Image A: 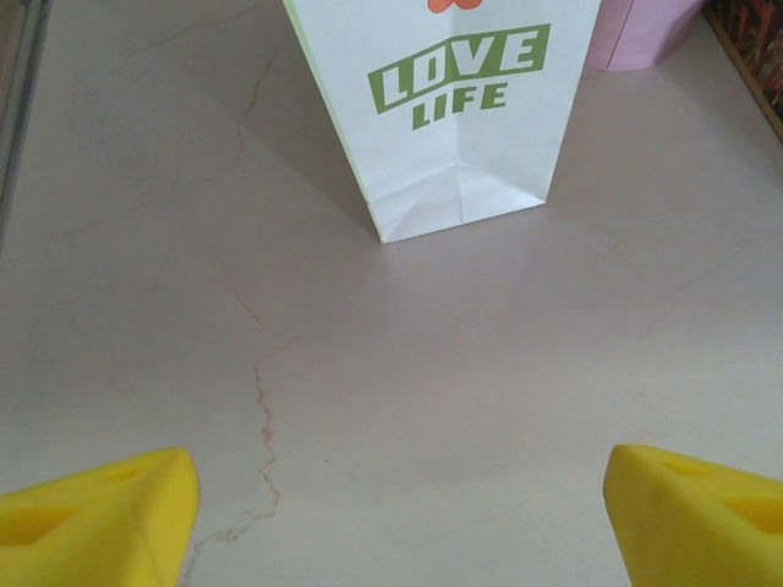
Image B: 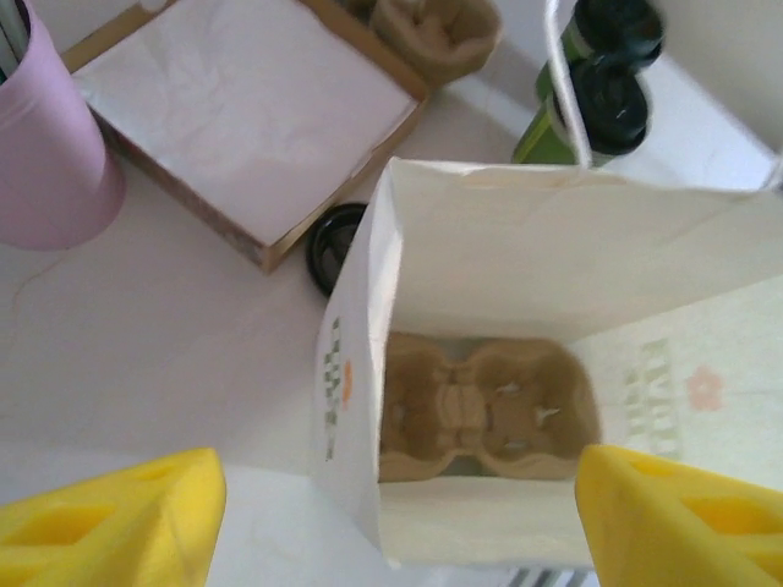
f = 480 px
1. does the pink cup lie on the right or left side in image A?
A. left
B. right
B.
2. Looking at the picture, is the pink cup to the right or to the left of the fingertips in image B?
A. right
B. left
B.
